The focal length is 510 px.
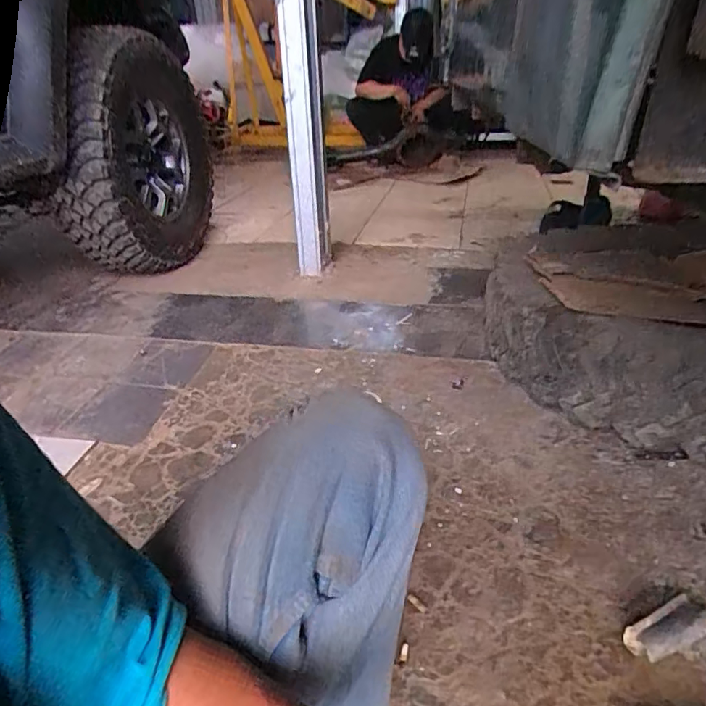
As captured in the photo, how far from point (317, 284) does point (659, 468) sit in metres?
1.052

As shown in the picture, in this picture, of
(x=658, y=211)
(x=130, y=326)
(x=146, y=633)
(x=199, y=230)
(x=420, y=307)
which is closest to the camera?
(x=146, y=633)

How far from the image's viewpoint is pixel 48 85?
1.071 meters

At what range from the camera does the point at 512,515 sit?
0.840 m

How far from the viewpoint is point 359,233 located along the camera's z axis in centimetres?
225.3

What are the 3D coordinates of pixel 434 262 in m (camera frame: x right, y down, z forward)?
(0.284, -0.314, 1.763)

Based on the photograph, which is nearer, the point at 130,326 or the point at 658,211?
the point at 658,211

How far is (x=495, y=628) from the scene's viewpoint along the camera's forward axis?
0.689m

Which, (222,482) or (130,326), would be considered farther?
(130,326)

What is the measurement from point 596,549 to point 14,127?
1350mm

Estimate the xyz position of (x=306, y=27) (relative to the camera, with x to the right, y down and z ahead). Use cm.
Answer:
(-12.4, -86.5, 134.8)

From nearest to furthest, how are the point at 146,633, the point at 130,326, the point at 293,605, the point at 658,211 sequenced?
1. the point at 146,633
2. the point at 293,605
3. the point at 658,211
4. the point at 130,326

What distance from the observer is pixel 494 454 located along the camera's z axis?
96.2 cm

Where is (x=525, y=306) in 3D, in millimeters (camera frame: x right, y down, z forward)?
(334, -89, 983)

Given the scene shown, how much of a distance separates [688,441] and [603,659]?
39.5 cm

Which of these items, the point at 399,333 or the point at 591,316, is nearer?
the point at 591,316

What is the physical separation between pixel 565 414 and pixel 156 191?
1293 millimetres

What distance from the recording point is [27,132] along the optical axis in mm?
1059

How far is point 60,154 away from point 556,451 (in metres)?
1.259

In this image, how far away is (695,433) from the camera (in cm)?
82.3

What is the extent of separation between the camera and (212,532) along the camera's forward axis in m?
0.362

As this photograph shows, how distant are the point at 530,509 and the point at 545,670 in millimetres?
254

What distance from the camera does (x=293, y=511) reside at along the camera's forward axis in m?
0.346
